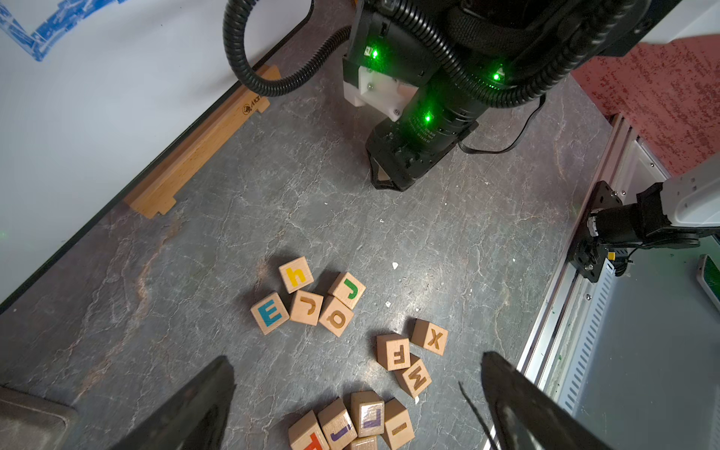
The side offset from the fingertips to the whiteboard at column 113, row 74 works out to 6.8 inches to the left.
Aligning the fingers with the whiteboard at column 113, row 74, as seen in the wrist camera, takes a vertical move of 3.8 inches up.
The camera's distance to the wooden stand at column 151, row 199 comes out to 8.6 inches.
